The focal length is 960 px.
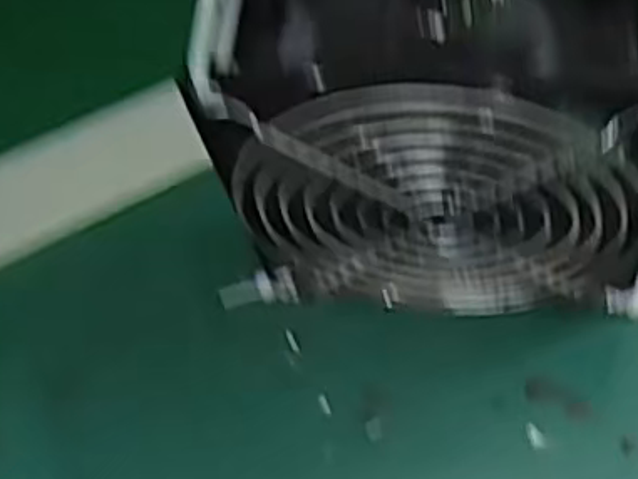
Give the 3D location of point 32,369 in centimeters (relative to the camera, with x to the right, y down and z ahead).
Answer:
(-9.6, 4.4, 33.7)

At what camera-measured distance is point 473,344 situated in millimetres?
311

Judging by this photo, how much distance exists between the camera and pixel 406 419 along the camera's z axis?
303 mm

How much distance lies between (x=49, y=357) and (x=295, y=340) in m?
0.085

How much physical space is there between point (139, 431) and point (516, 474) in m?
0.122

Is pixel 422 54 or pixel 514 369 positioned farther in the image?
pixel 514 369

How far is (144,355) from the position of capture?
1.090ft

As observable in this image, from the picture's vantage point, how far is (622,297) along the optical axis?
299 mm

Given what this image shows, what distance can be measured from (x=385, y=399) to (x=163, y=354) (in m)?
0.078

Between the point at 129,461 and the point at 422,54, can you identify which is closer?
the point at 422,54

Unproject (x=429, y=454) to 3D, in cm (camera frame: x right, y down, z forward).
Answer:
(3.4, 6.7, 29.6)

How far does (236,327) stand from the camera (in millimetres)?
329

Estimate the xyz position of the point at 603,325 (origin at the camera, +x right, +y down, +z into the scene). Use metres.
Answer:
(0.093, 0.028, 0.306)

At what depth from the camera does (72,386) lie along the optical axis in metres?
0.331

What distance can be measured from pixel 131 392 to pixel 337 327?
7.1 cm

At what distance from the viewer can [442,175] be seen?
25.6 cm

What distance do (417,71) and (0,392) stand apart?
0.636 ft

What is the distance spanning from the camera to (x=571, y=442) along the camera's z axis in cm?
28.8

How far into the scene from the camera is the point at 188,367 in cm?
32.7

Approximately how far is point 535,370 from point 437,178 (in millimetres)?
83

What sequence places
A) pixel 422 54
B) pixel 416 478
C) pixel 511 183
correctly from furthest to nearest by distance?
pixel 416 478, pixel 511 183, pixel 422 54

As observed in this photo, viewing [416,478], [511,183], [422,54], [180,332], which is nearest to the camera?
[422,54]

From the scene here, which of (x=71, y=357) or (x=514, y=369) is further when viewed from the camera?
(x=71, y=357)
